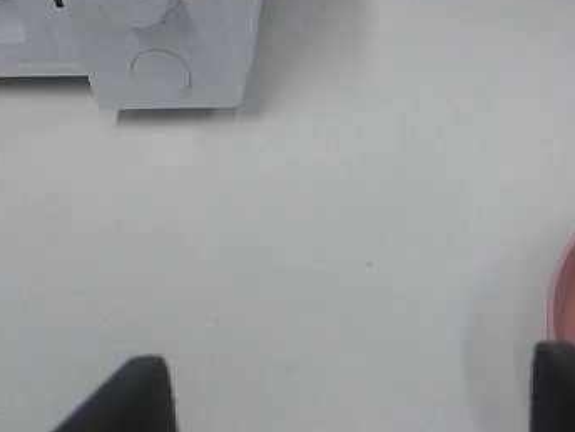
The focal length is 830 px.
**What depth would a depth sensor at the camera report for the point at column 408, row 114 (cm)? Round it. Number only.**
53

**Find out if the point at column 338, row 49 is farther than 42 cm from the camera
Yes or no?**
yes

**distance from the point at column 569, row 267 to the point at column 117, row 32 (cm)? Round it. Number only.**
28

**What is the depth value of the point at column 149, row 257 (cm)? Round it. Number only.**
47

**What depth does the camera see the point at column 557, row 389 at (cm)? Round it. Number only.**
10

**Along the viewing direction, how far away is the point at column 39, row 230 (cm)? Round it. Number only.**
49

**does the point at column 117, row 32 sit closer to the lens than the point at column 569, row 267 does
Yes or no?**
no

